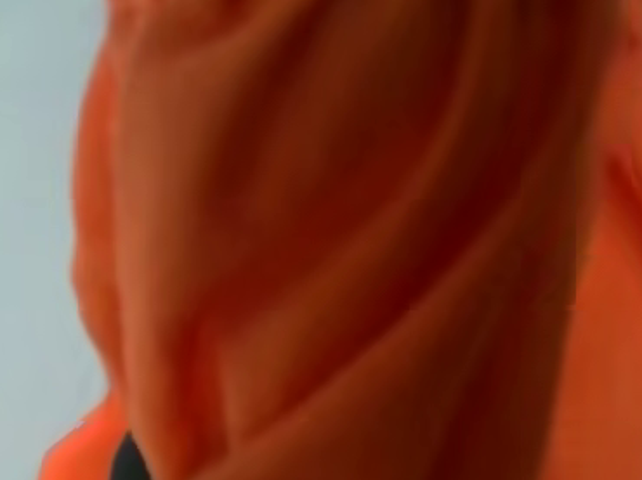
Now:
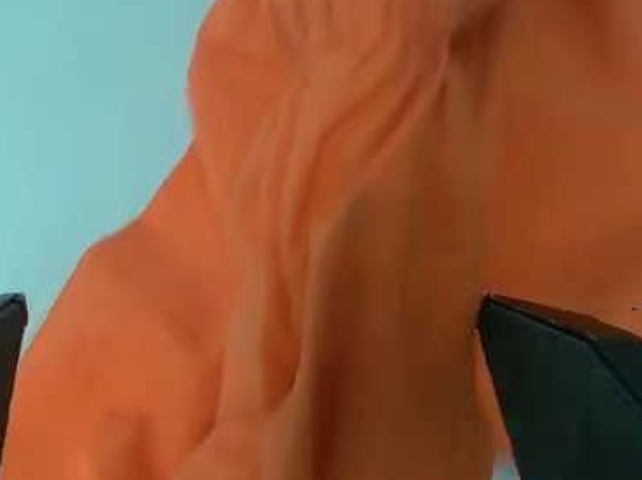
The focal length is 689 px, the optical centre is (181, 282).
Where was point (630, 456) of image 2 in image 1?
on the gripper
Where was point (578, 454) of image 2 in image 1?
on the gripper
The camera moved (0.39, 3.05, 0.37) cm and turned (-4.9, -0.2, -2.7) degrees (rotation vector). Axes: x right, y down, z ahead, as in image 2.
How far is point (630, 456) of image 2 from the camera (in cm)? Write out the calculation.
Same point in image 1: it moves with the camera, so can't triangulate
Depth ≈ 7.1 cm
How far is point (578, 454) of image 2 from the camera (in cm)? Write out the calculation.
Same point in image 1: it moves with the camera, so can't triangulate
Depth ≈ 7.9 cm
